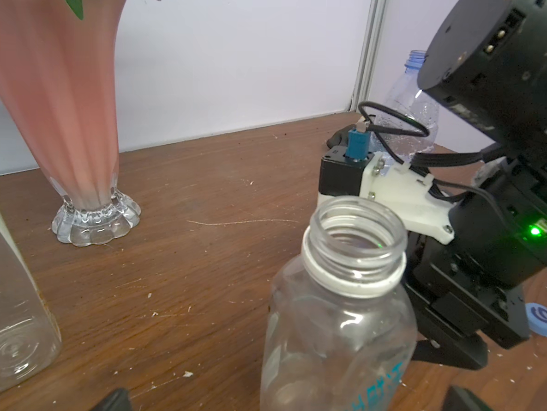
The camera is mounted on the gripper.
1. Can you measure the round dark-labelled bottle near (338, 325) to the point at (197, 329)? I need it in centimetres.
My estimate is 17.8cm.
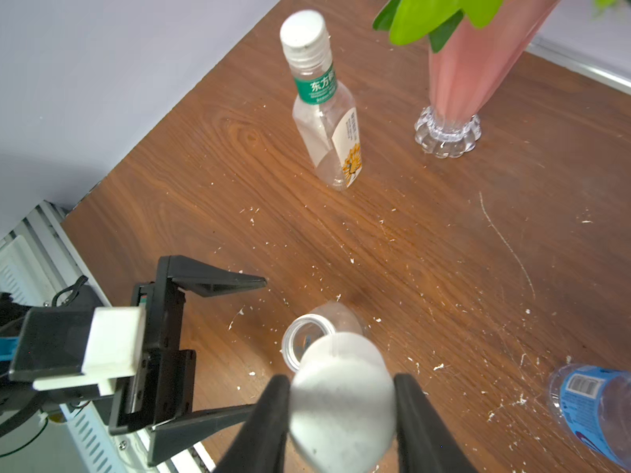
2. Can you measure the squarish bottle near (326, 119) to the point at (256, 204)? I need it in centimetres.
My estimate is 18.8cm.
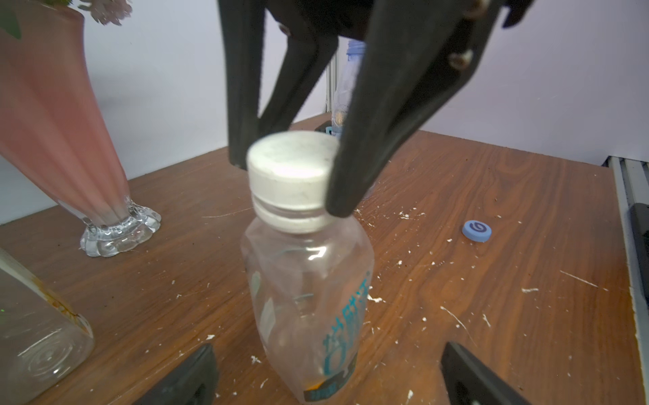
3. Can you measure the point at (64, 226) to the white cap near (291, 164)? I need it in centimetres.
My estimate is 46.7cm.
